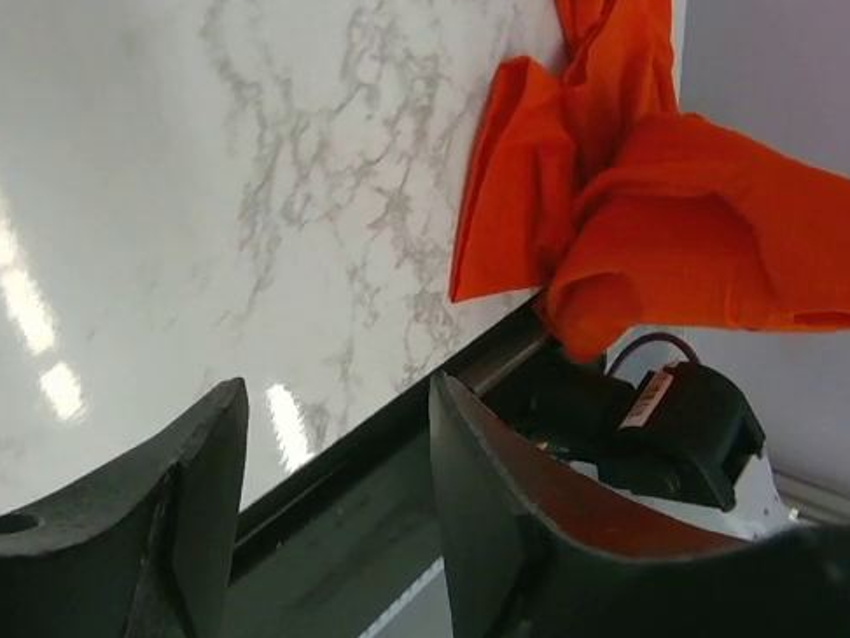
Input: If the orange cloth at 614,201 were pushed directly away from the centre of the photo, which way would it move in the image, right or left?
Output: Right.
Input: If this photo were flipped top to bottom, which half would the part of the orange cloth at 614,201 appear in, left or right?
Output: Right.
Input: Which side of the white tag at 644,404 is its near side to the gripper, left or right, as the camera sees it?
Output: Left.
